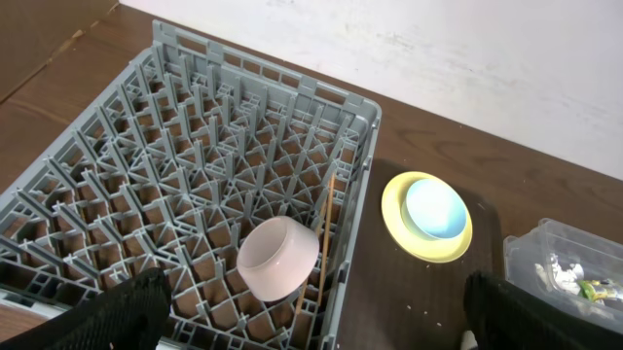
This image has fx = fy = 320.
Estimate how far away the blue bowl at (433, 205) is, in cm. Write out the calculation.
Real size ≈ 11.8 cm
Opposite edges: (404, 201), (465, 217)
Apparent size = √((465 - 404)² + (217 - 201)²) = 63 px
Depth = focal length × real size / apparent size = 320 × 11.8 / 63 = 59.9 cm
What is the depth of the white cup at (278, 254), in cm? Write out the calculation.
Real size ≈ 10.4 cm
Opposite edges: (248, 285), (305, 228)
Apparent size = √((305 - 248)² + (285 - 228)²) = 81 px
Depth = focal length × real size / apparent size = 320 × 10.4 / 81 = 41.1 cm
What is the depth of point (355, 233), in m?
0.46
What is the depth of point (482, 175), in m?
0.70
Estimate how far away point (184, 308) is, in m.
0.44
